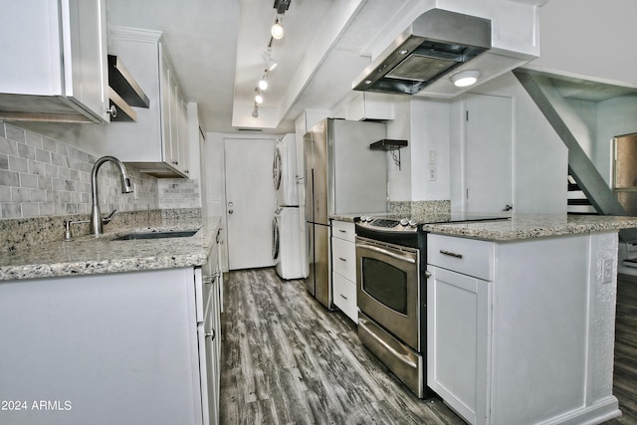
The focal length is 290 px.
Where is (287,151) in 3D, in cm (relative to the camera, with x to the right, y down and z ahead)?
(-41, -80, 380)

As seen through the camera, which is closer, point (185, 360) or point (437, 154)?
point (185, 360)

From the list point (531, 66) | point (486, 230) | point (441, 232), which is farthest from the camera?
point (531, 66)

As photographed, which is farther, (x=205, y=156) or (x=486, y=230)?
(x=205, y=156)

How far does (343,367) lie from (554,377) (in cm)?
108

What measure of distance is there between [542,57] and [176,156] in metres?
3.20

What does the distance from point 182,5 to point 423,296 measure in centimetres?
206

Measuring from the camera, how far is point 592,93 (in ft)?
13.0

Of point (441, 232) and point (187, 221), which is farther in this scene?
point (187, 221)

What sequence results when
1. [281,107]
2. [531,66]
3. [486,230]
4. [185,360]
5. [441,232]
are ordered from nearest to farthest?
[185,360]
[486,230]
[441,232]
[531,66]
[281,107]

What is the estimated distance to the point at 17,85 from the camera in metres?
0.79

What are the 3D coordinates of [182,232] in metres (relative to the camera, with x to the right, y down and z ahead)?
(-0.96, 0.14, 2.04)

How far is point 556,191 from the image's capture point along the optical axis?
280 cm

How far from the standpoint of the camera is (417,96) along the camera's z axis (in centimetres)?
236

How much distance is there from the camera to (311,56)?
260 cm

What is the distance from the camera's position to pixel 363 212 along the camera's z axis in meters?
2.78

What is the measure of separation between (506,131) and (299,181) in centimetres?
228

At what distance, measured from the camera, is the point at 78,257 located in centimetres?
85

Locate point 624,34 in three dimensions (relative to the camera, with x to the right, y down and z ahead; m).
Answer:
(2.46, -1.43, 2.31)

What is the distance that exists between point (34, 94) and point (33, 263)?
470mm

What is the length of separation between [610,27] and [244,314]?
387 centimetres

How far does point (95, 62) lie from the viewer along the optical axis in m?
1.08

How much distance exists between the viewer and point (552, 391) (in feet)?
4.23
